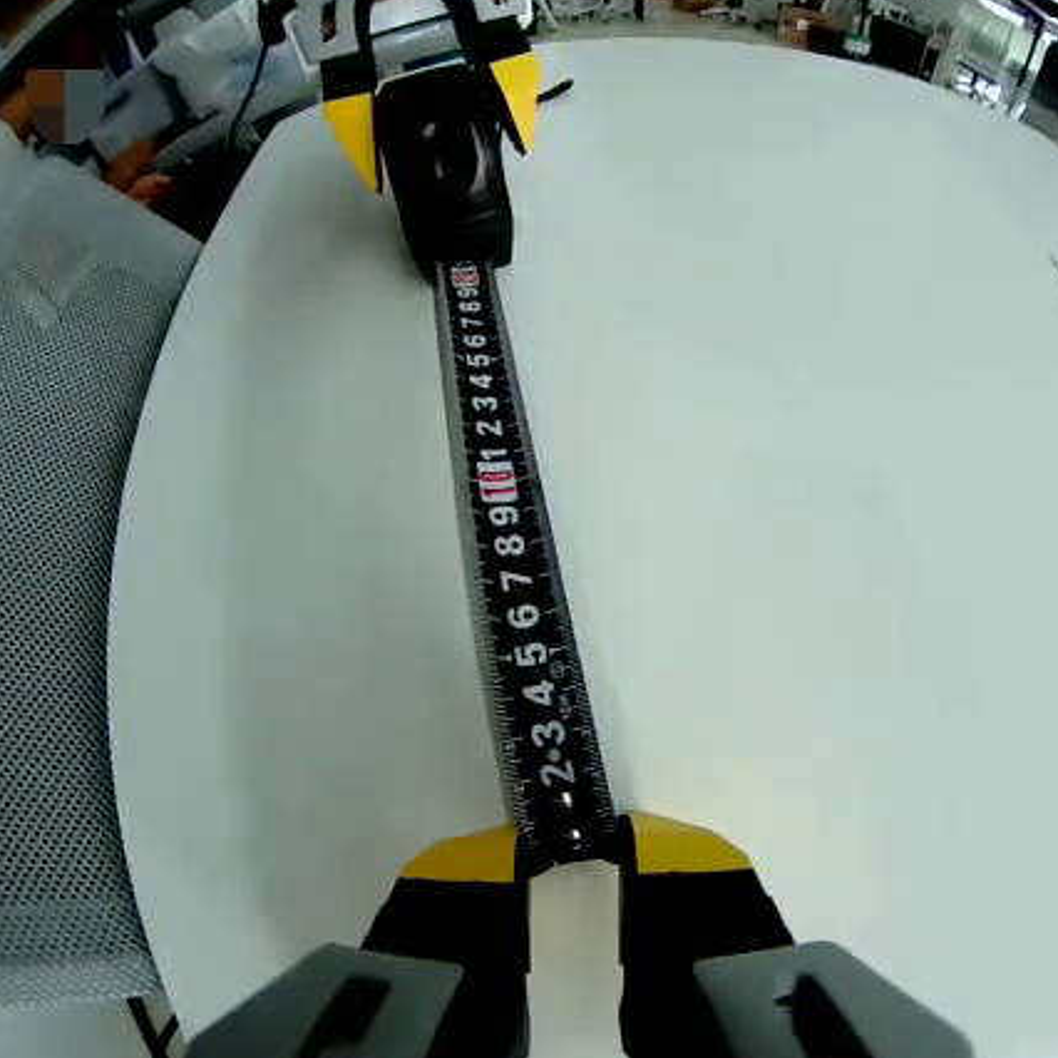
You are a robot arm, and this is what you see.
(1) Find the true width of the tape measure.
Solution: roughly 2.4 cm
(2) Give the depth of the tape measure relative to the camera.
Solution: roughly 12.1 cm
